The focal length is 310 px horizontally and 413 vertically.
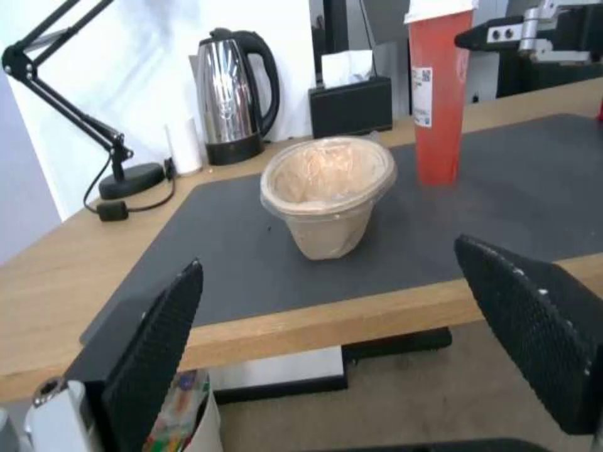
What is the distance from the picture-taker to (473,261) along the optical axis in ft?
0.350

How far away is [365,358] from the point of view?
1336 millimetres

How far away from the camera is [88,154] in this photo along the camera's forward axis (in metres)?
0.922

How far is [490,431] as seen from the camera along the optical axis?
1.014 meters

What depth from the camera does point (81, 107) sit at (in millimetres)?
885

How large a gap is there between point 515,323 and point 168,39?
0.942m

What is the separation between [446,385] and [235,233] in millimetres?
1082

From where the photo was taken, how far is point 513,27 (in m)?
0.308

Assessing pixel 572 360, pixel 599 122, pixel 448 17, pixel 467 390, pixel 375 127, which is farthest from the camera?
pixel 467 390

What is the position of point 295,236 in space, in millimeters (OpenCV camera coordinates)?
(-5, 3, 318)

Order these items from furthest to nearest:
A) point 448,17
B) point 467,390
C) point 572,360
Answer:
point 467,390 > point 448,17 > point 572,360

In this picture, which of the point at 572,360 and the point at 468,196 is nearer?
the point at 572,360

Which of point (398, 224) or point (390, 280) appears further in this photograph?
point (398, 224)

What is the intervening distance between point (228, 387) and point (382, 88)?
1.062 meters

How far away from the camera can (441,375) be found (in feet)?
3.961

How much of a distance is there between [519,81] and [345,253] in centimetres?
127.7

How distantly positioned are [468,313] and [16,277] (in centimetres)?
58.9

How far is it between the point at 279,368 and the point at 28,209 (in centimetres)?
93.7

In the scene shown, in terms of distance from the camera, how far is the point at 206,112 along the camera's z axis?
737 mm

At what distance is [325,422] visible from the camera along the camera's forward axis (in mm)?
1134

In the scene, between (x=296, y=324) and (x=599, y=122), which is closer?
(x=296, y=324)

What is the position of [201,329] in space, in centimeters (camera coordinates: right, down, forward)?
(-9.1, 6.7, 27.9)

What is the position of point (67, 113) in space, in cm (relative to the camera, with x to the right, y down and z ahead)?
(-51.3, -19.8, 66.5)
